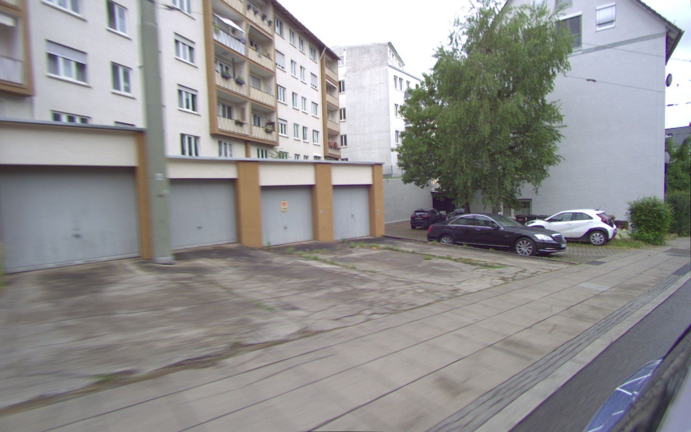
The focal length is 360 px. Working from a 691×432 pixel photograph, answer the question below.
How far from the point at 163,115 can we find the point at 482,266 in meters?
8.15

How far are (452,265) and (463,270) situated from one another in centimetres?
85

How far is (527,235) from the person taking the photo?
1185 centimetres

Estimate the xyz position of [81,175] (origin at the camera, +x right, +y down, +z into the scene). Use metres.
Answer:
(-5.81, -0.79, 8.02)

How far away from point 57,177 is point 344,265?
21.6 ft

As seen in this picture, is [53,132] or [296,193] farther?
[296,193]

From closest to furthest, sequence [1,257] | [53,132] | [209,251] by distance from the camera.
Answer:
[1,257] → [53,132] → [209,251]

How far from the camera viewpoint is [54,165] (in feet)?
25.3

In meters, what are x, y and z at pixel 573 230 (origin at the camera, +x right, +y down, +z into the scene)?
(10.47, 0.83, 16.11)

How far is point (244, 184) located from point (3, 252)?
6.43 m

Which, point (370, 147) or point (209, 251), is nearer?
point (209, 251)

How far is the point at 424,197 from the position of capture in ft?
135

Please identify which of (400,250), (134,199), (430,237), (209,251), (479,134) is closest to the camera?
(134,199)

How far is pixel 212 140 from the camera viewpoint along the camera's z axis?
2280 cm

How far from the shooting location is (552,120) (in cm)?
1884

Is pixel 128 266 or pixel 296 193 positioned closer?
pixel 128 266

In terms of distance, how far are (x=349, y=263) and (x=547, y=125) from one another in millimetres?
16266

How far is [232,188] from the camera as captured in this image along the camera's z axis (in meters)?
12.1

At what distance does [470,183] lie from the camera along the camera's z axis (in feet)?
64.3

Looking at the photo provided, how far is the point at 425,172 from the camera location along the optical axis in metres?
22.5

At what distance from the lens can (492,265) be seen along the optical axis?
29.6 feet

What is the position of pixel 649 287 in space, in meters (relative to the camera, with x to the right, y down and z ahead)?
(6.16, 1.44, 7.13)

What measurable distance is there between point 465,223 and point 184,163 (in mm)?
10113
